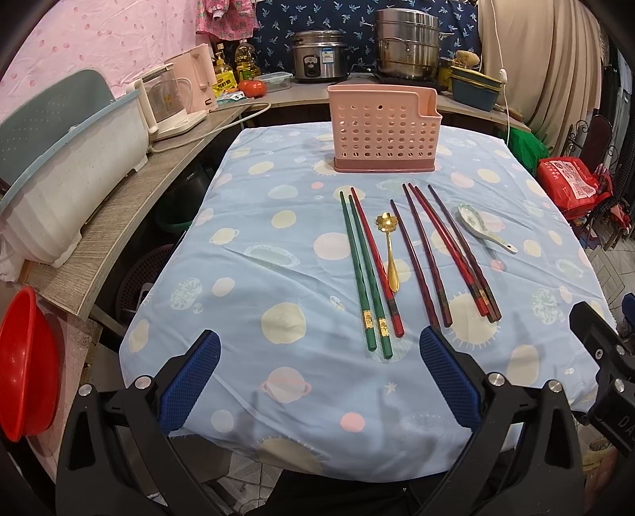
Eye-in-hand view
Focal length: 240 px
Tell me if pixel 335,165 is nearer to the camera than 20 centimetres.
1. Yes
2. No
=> 2
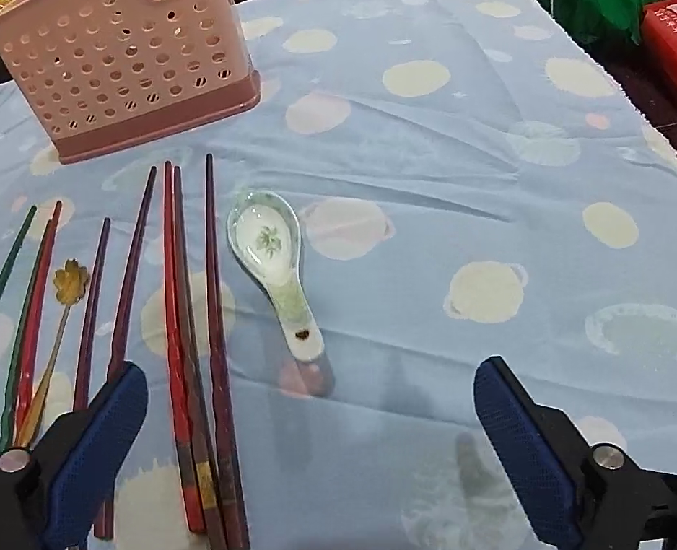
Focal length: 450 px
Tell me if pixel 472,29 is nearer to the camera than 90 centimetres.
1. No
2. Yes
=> 2
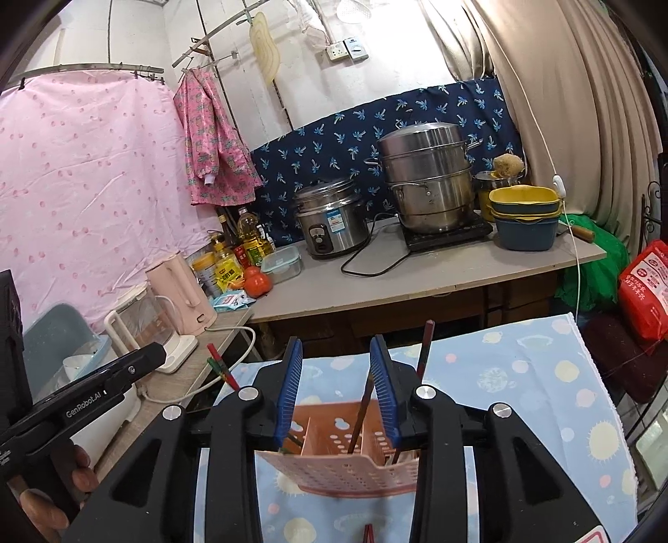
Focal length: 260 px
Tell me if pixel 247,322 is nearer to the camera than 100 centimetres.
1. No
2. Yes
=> 2
